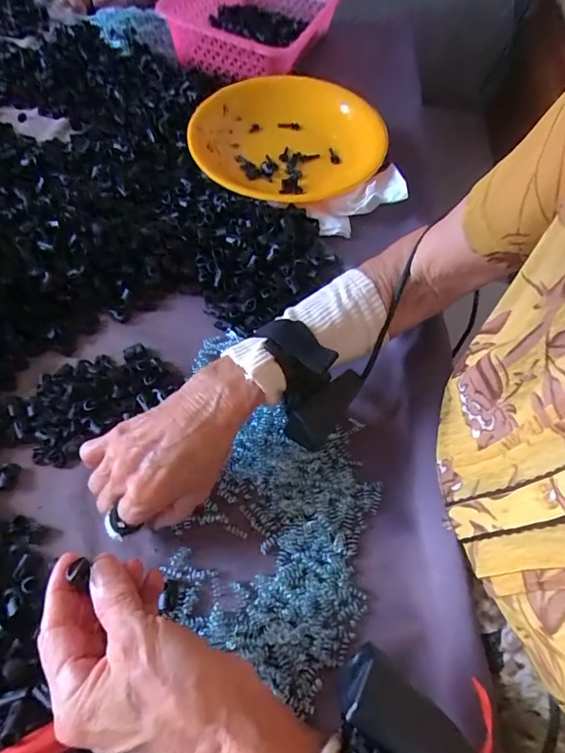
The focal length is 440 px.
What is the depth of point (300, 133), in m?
0.546
